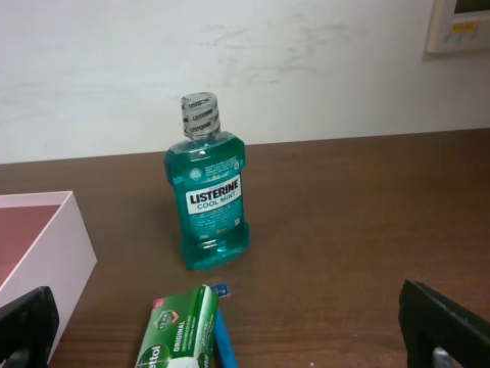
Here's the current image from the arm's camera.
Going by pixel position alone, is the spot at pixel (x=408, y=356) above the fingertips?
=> No.
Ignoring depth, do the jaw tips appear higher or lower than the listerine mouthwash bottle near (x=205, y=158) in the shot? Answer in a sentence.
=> In the shot, the jaw tips appear lower than the listerine mouthwash bottle near (x=205, y=158).
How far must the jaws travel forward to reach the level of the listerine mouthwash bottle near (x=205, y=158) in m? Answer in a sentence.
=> The along-axis distance from the fingertips to the listerine mouthwash bottle near (x=205, y=158) works out to 0.200 m.
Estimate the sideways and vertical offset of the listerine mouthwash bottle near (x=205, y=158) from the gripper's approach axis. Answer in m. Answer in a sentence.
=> To center the listerine mouthwash bottle near (x=205, y=158) on the tool axis, the gripper moves 0.010 m to the left and 0.030 m down.
